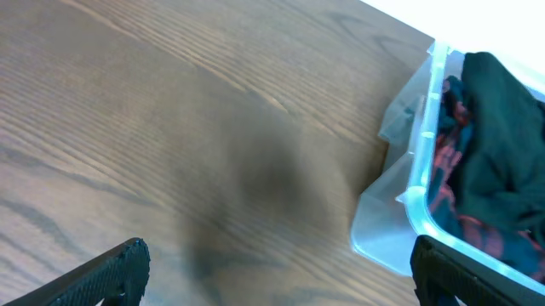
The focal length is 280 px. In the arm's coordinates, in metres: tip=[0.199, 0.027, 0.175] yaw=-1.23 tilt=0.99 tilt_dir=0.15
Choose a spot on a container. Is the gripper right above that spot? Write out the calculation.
Container: at (392, 219)
Where the gripper would land: (215, 285)
Gap right in the image ≈ 0.144 m
Gap up in the image ≈ 0.052 m
Image right, in the arm's axes = (cos(yaw), sin(yaw)) = (cos(-1.23), sin(-1.23)) = (0.334, -0.942)
Image up, in the arm's axes = (-sin(yaw), cos(yaw)) = (0.942, 0.334)
Move = gap right * image right + gap up * image up = 0.144 * (0.334, -0.942) + 0.052 * (0.942, 0.334) = (0.097, -0.118) m
New position = tip + move = (0.199, 0.027) + (0.097, -0.118) = (0.296, -0.091) m
Distance to move = sqrt(0.097^2 + (-0.118)^2) = 0.153 m
Lined up (within 0.02 m)? 0.153 >= 0.02, so no
